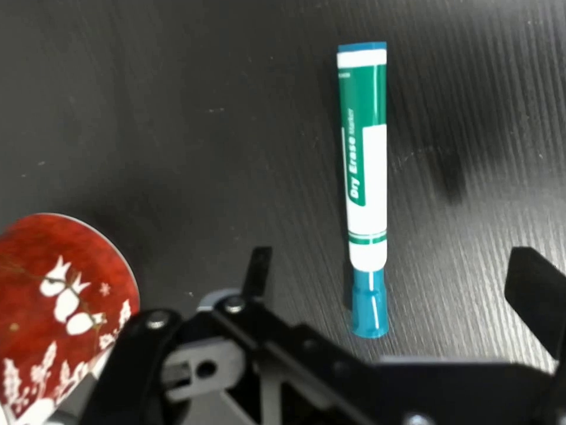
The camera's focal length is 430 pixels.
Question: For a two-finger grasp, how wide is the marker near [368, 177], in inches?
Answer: 0.7

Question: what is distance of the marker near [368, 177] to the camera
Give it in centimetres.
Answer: 18.3

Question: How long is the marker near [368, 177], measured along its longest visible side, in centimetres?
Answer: 13.5

